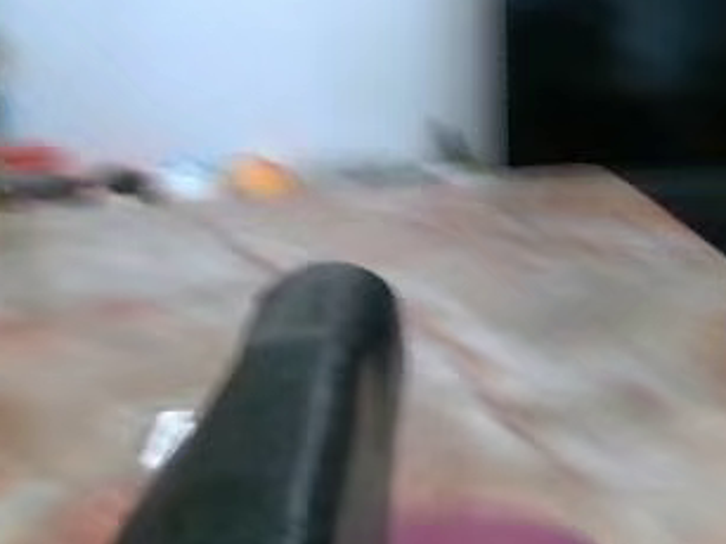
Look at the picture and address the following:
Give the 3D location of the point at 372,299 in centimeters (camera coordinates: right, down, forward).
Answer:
(0.1, 0.3, 9.1)

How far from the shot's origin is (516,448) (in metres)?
0.390

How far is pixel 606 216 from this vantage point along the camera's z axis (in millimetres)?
788

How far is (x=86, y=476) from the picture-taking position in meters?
0.395

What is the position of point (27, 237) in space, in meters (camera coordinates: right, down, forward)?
(-0.294, -0.029, 0.873)

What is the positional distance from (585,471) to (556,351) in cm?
13.4

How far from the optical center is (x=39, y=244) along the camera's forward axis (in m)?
0.857

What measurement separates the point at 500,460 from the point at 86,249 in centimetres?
53.8

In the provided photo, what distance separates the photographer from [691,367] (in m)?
0.459

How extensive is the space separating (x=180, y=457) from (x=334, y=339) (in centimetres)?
1.7

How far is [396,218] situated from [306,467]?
0.762 m

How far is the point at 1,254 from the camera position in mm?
843

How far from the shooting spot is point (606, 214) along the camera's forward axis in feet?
2.613

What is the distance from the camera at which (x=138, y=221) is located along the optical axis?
883 millimetres

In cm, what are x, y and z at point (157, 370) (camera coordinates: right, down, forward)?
(-10.6, 5.2, 50.6)

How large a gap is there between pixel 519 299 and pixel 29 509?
315mm

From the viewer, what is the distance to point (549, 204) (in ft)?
2.745
